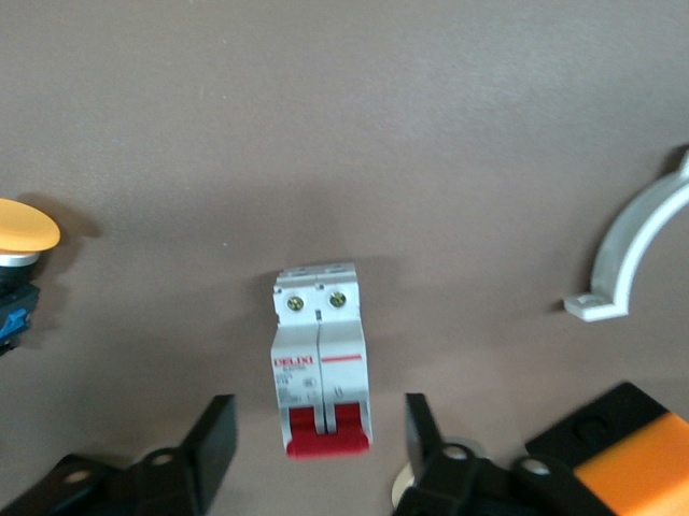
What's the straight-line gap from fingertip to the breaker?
2.4cm
